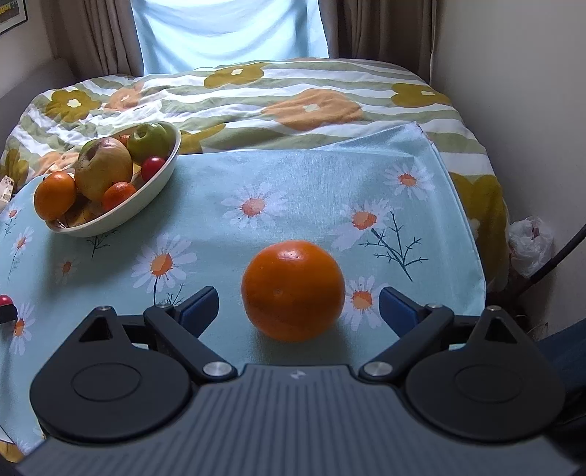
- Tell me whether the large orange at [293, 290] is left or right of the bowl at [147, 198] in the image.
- Right.
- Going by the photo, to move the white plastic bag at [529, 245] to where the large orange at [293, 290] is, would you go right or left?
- Left.
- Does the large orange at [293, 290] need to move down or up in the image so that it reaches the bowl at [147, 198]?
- Up.
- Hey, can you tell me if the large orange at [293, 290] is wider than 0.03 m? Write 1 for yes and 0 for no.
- 1
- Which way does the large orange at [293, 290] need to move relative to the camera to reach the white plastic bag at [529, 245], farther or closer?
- Farther.
